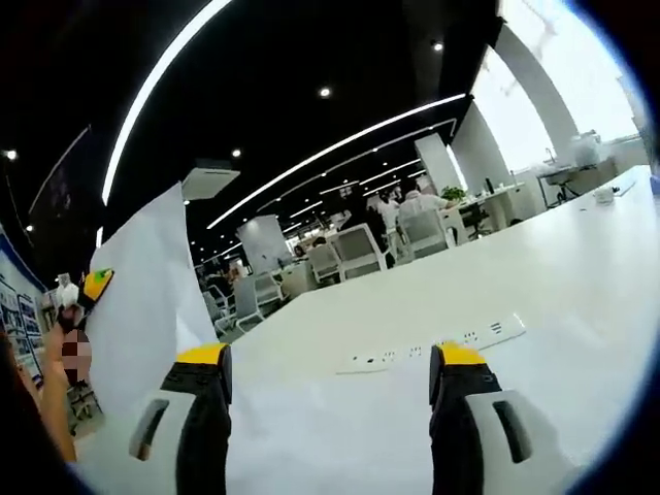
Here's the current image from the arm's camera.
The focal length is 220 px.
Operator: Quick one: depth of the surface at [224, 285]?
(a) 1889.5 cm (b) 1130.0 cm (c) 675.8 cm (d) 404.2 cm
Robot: d
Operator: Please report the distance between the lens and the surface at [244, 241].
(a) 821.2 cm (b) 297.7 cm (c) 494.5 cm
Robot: c
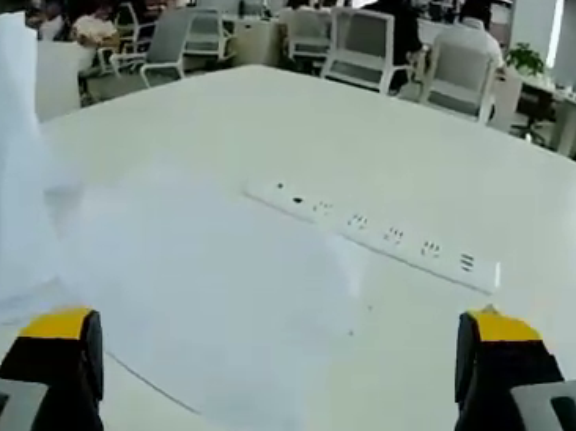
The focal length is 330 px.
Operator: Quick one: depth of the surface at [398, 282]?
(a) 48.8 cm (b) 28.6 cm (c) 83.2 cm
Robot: b
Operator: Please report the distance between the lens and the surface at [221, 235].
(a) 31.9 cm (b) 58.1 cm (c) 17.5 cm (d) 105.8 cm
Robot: a
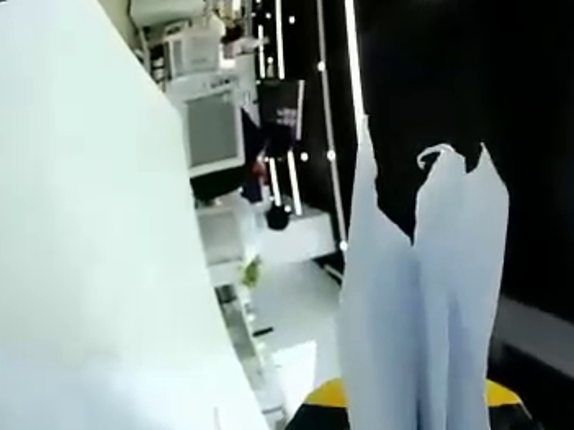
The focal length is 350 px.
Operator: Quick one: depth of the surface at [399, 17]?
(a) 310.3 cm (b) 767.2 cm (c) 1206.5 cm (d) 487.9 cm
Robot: a
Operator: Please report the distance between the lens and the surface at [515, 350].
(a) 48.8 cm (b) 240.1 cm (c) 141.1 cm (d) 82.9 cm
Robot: b
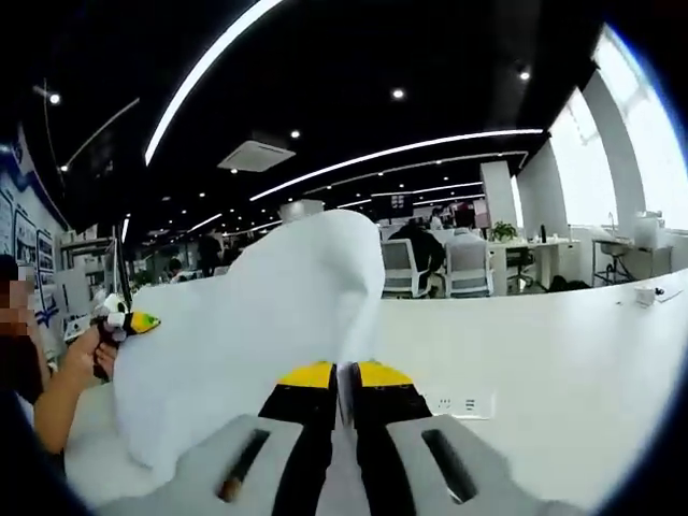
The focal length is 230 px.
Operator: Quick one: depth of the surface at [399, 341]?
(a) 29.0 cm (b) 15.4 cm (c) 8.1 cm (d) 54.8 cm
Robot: d
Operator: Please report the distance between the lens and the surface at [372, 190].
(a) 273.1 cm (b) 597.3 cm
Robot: b
